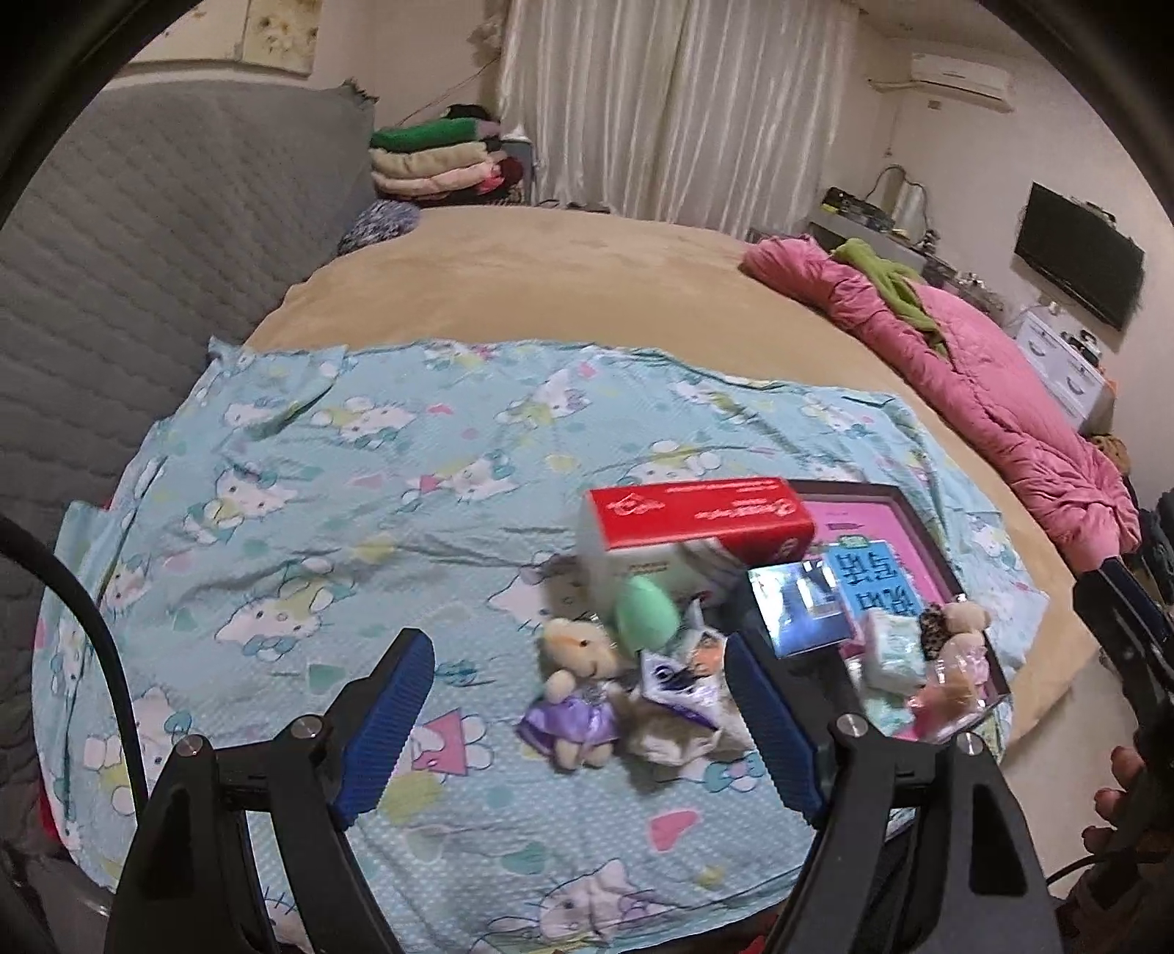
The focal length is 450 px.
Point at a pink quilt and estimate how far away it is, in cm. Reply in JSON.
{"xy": [955, 385], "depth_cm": 69.7}
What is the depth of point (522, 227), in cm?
117.5
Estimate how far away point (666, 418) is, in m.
0.548
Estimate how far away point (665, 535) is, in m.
0.305
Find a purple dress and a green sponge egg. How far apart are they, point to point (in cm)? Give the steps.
Purple dress: pixel (585, 717), depth: about 26.5 cm
Green sponge egg: pixel (646, 614), depth: about 28.5 cm
Gap across the image: about 7.5 cm
Depth gap = 28.5 - 26.5 = 2.0 cm
Distance = sqrt(gap across the image^2 + depth gap^2) = sqrt(7.5^2 + 2.0^2) = 7.8 cm
